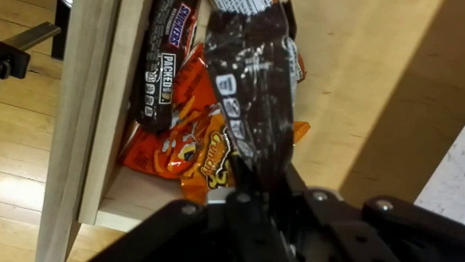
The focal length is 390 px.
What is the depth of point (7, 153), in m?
1.227
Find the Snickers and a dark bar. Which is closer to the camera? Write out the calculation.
Snickers: at (169, 53), depth ≈ 28.2 cm
Dark bar: at (255, 84), depth ≈ 12.6 cm
Depths: 12.6 < 28.2
Closer: dark bar
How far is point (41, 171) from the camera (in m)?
1.250
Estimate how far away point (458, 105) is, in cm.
30.9
